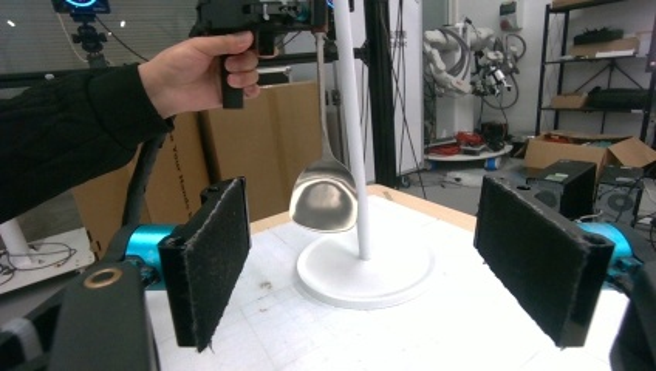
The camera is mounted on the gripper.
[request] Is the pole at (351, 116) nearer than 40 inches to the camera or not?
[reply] Yes.
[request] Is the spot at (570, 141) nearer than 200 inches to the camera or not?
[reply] Yes.
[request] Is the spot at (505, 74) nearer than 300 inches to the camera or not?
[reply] Yes.
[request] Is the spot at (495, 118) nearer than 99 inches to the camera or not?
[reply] No.
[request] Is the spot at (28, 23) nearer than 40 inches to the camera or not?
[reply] No.
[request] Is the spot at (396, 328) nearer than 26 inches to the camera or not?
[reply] Yes.
